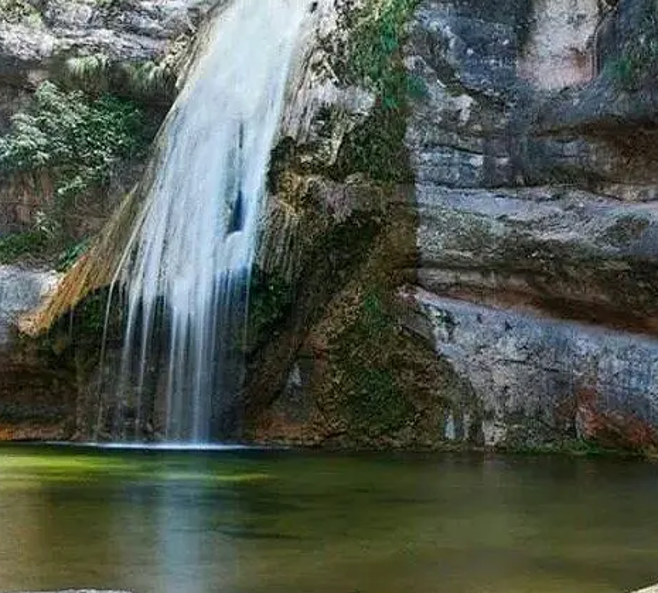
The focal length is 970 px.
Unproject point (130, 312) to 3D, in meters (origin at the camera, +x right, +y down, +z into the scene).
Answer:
(-3.35, 0.26, 16.50)

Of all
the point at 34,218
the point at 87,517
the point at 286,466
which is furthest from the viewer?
the point at 34,218

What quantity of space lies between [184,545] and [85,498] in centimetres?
238

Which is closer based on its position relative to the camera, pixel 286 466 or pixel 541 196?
pixel 286 466

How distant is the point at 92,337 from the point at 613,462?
343 inches

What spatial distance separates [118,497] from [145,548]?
8.25 ft

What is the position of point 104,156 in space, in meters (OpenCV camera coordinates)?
(-4.64, -2.89, 20.12)

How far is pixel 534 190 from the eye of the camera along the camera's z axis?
17.0 meters

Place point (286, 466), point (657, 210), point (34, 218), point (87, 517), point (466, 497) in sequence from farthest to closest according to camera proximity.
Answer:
point (34, 218), point (657, 210), point (286, 466), point (466, 497), point (87, 517)

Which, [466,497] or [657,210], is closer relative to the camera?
[466,497]

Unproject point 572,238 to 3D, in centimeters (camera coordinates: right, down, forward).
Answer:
(394, -94, 1574)

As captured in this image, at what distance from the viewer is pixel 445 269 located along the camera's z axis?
16885mm

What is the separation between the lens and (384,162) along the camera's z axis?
17.3m

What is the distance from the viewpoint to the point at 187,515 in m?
8.35

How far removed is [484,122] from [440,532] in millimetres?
11362

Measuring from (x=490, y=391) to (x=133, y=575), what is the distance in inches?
418

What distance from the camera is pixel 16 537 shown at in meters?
7.04

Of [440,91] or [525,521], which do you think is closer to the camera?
[525,521]

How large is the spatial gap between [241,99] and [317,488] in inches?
386

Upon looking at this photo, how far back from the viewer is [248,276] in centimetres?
1631

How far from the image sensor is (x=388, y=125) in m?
17.5

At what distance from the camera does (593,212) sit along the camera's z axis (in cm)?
1593

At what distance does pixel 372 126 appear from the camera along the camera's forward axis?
57.1ft
